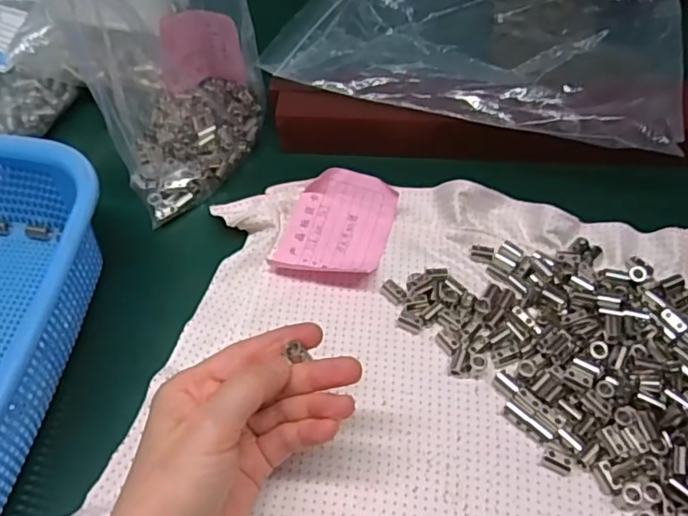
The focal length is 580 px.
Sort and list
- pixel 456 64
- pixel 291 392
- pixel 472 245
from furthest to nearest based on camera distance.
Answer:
pixel 456 64, pixel 472 245, pixel 291 392

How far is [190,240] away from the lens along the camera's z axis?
397mm

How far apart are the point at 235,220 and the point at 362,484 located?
18.1cm

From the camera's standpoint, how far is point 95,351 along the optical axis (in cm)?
34.0

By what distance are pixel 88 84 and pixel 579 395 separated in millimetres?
420

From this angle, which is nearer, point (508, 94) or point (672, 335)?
point (672, 335)

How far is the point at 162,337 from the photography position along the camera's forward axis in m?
0.35

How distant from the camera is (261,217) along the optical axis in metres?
0.38

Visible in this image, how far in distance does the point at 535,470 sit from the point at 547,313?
91 mm

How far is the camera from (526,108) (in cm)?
39.4

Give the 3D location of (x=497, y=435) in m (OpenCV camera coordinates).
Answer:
(0.083, 0.096, 0.312)

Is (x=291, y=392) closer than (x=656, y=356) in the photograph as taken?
Yes

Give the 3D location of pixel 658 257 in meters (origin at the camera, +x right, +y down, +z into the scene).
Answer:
(0.203, 0.000, 0.371)

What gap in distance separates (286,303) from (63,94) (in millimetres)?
257

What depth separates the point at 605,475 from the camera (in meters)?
0.29

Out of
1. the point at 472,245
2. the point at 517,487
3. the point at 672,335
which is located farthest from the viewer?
the point at 472,245

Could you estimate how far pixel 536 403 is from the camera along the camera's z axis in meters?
0.31

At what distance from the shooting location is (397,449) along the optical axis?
0.31 meters

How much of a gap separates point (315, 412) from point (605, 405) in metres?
0.16

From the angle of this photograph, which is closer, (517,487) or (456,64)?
(517,487)

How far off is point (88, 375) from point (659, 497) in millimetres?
309

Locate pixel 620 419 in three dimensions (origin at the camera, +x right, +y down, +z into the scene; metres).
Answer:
(0.146, 0.085, 0.303)

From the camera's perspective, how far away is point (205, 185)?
41.0 centimetres
